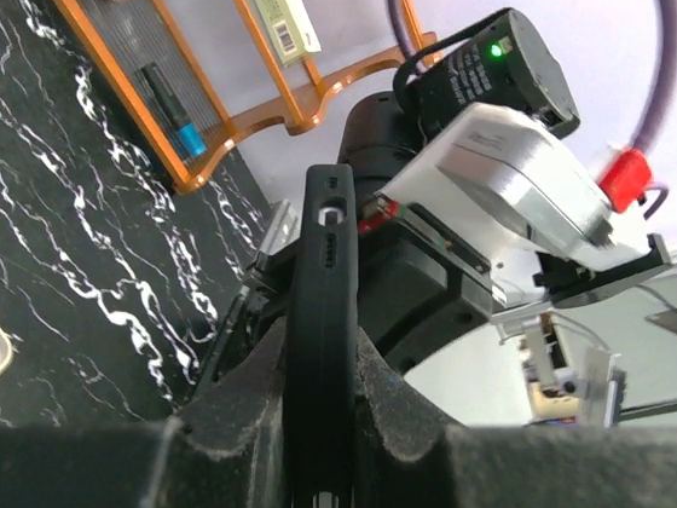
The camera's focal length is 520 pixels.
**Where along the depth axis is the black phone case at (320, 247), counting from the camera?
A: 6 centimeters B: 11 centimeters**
B

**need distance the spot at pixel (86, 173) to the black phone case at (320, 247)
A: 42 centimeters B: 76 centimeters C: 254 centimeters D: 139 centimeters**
A

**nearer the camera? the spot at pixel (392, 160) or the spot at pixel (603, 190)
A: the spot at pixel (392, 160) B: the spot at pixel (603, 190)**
B

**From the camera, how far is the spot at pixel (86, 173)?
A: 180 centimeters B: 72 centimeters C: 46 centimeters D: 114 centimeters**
C

